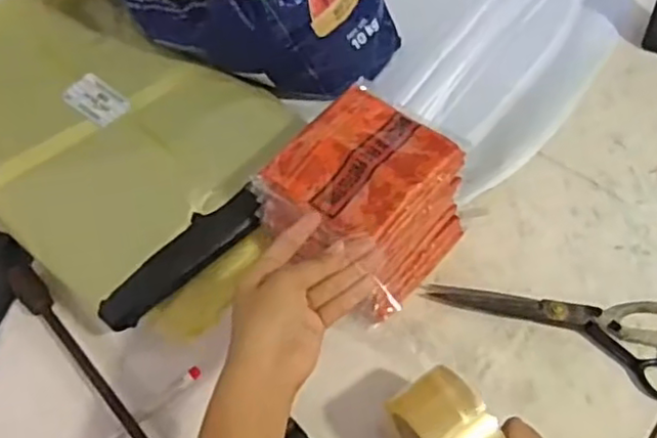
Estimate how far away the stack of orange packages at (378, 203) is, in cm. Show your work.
Opposite edges: (303, 128), (443, 259)
Physical size ≈ 17.5 cm
Size in the image = √((443 − 303)² + (259 − 128)²) = 192 px
Focal length ≈ 660 px
Distance = focal length × physical size / size in the image = 660 × 17.5 / 192 = 60.2 cm
